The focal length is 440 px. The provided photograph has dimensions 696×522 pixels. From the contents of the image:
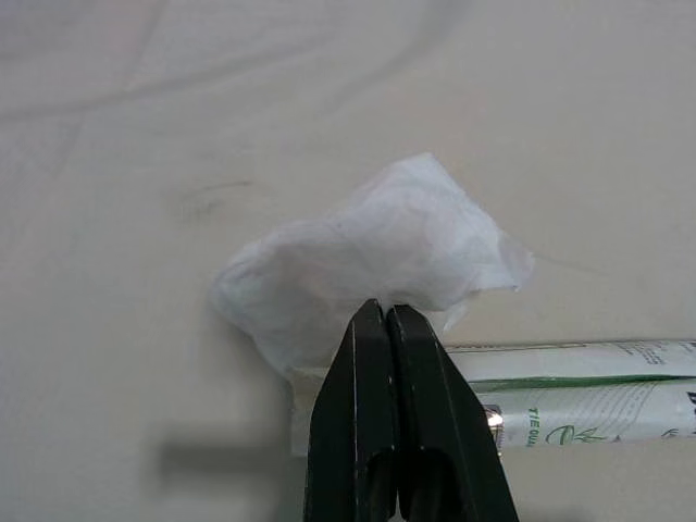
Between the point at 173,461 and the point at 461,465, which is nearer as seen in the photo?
the point at 461,465

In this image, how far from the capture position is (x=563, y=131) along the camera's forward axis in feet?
0.549

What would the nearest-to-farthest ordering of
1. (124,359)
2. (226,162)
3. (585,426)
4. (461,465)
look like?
(461,465) < (585,426) < (124,359) < (226,162)

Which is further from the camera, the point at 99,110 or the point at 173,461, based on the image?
the point at 99,110

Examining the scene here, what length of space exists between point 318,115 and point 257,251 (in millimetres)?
74

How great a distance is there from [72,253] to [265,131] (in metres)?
0.084

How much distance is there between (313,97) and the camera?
17.8cm

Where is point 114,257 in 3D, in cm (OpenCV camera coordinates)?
(-8.3, 0.0, 15.5)

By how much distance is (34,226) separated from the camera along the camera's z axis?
0.162m

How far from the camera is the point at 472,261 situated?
11.1 cm

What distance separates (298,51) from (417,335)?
5.91 inches

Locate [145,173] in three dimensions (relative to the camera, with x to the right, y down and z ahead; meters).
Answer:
(-0.078, -0.032, 0.168)

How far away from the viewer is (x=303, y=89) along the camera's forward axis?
7.07 inches

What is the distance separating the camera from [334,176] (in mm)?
158

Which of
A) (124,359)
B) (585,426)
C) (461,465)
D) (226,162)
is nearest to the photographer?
(461,465)

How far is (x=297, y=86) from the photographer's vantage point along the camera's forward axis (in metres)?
0.180

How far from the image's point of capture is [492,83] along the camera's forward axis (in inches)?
6.97

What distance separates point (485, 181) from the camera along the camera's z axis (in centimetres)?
15.6

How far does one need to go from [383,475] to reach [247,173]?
0.127 meters

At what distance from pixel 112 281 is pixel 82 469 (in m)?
0.060

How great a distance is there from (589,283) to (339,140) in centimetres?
10.1

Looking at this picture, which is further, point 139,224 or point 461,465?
point 139,224

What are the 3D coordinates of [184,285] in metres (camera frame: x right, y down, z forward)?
(-0.055, 0.010, 0.147)
